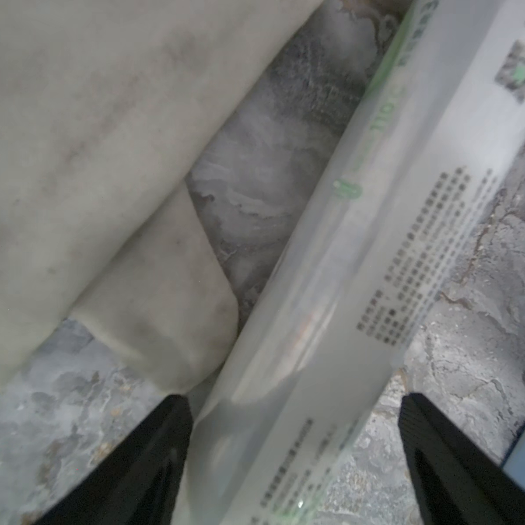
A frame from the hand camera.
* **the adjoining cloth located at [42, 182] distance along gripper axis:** 12 mm
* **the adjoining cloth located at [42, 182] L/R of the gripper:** Left
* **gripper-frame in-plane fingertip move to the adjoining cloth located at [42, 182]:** Left: 65 mm, up: 68 mm
